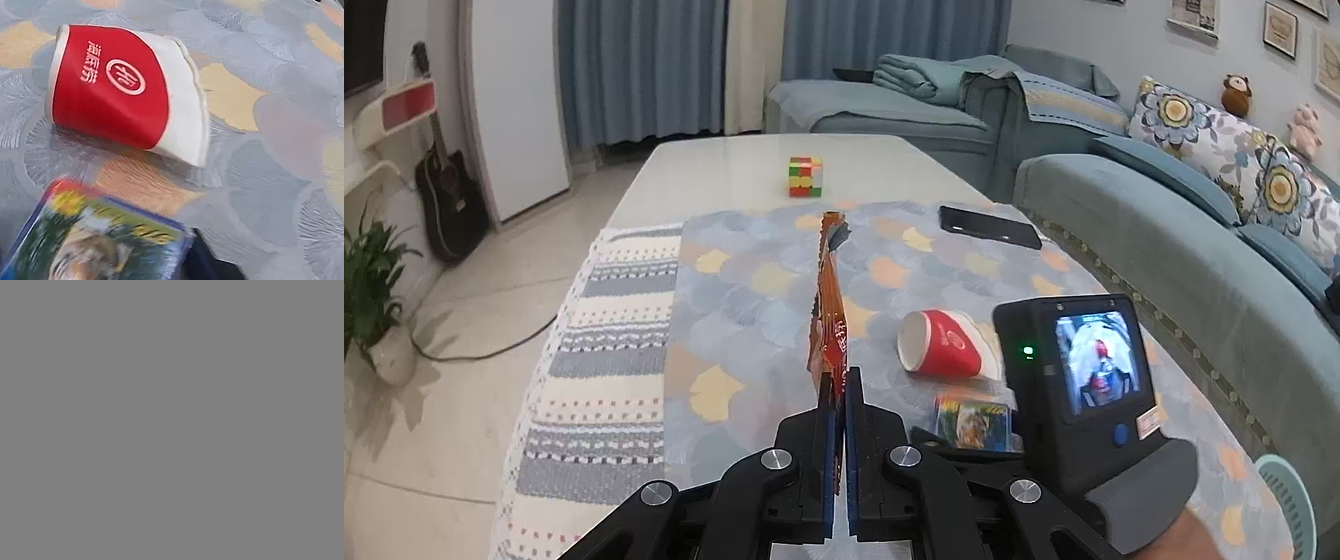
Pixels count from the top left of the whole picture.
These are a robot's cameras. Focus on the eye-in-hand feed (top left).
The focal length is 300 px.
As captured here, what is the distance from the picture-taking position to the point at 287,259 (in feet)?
0.420

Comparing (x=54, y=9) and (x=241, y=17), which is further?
(x=241, y=17)

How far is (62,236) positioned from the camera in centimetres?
9.7

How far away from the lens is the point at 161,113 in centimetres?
13.1

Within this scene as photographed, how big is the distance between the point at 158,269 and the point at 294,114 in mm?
136

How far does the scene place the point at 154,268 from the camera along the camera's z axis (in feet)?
0.319

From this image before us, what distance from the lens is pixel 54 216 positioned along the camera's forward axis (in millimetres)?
101

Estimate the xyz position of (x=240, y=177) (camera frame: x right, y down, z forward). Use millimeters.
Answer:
(36, 19, 150)

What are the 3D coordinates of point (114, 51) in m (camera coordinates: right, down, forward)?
(-0.025, -0.041, 0.133)

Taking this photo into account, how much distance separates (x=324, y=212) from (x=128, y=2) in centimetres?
21.1

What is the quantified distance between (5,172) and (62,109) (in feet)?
0.155

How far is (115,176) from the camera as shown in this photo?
0.138 metres

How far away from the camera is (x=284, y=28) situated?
249 millimetres

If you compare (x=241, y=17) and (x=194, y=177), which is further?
(x=241, y=17)

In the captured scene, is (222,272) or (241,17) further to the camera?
(241,17)

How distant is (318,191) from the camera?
6.04 inches

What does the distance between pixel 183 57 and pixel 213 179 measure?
6.9 cm
